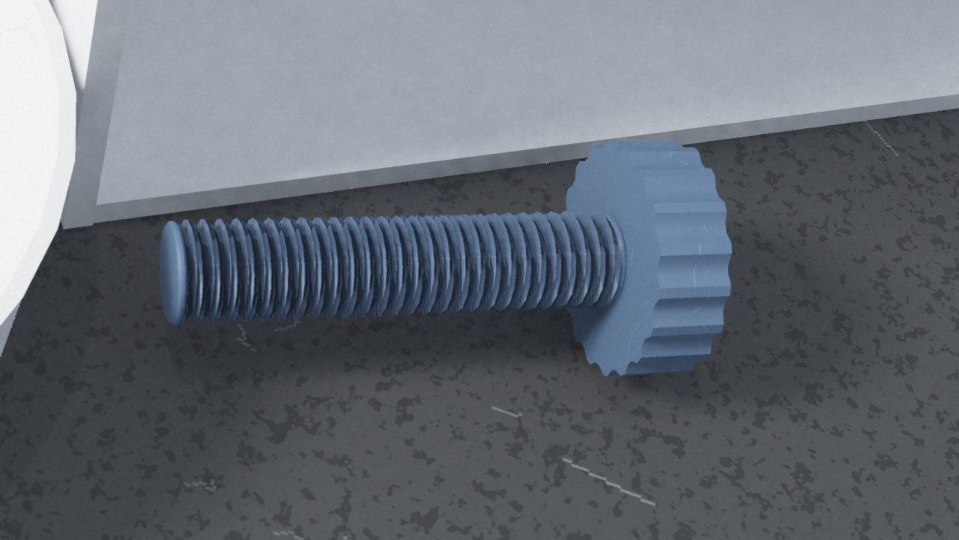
- Measure how far the bolt at (594, 257) and point (313, 449) are from each other.
[A] 6.7 cm
[B] 4.0 cm
[C] 2.4 cm
[D] 11.1 cm
- [A] 6.7 cm
- Measure how far point (264, 71) and point (518, 511) are from each other.
[A] 21.4 cm
[B] 11.4 cm
[C] 40.2 cm
- [B] 11.4 cm
- Measure how far point (40, 322) and point (395, 3) are from each other.
[A] 12.0 cm
[B] 17.7 cm
[C] 8.2 cm
- [A] 12.0 cm
- Measure how far point (217, 487) and point (190, 25) are from each other.
[A] 11.3 cm
[B] 7.4 cm
- [A] 11.3 cm
